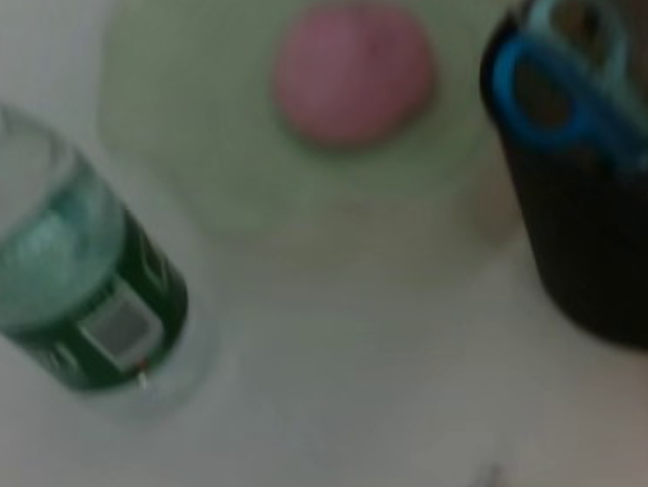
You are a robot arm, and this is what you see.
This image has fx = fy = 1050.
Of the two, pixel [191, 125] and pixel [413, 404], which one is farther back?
Pixel [191, 125]

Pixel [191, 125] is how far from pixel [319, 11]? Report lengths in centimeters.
7.8 centimeters

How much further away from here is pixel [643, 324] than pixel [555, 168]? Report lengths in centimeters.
5.2 centimeters

